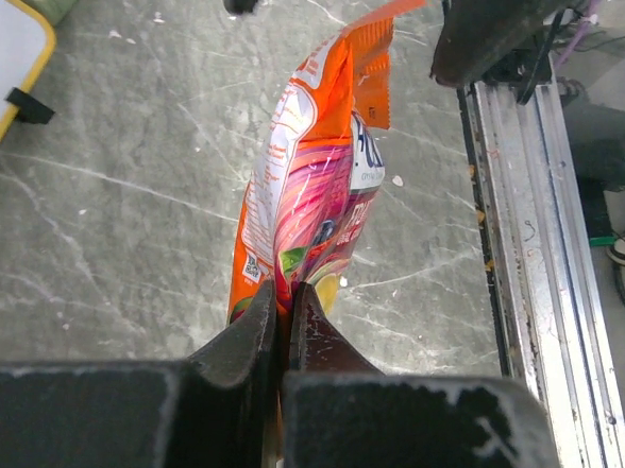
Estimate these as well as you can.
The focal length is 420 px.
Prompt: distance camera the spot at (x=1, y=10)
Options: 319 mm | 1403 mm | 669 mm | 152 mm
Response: 319 mm

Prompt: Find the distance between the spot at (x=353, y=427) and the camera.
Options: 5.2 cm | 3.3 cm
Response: 3.3 cm

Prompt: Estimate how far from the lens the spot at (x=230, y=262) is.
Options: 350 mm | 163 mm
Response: 350 mm

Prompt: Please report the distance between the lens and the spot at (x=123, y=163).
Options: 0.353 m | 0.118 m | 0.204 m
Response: 0.353 m

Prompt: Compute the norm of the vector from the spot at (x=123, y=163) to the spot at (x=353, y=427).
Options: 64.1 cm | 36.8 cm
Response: 36.8 cm

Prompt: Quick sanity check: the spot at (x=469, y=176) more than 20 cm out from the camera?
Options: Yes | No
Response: Yes

